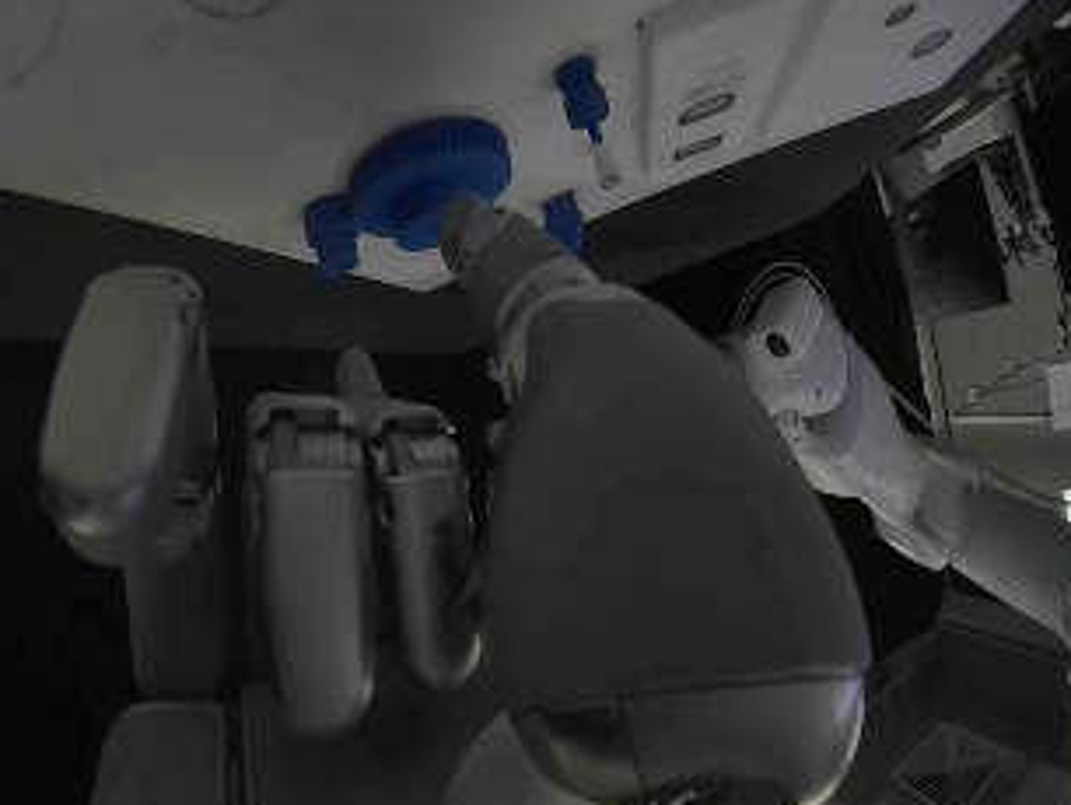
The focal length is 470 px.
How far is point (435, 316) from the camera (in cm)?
42.4
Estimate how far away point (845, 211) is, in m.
1.122
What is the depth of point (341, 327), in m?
0.353
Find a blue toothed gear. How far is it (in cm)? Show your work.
Position in the image: (404, 187)
Endpoints: (361, 229), (490, 127)
Size in pixels = sqrt((490 - 361)^2 + (229 - 127)^2) = 164 px
Real size: about 5.4 cm
Distance from the camera = focal length * real size / size in pixels = 470 * 5.4 / 164 = 15.5 cm
